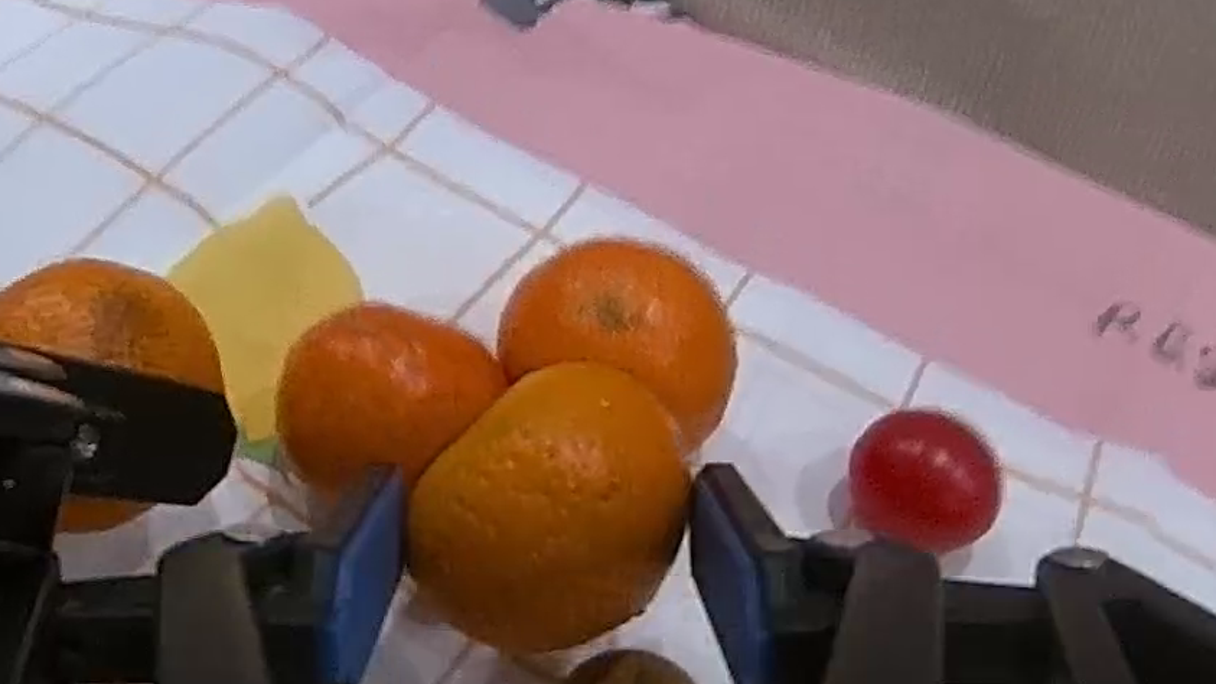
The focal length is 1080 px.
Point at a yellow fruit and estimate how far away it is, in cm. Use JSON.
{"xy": [547, 525], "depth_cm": 12.4}
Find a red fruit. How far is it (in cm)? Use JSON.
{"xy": [923, 481], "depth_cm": 19.8}
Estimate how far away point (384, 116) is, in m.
0.290
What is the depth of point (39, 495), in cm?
8.7
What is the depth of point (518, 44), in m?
0.310
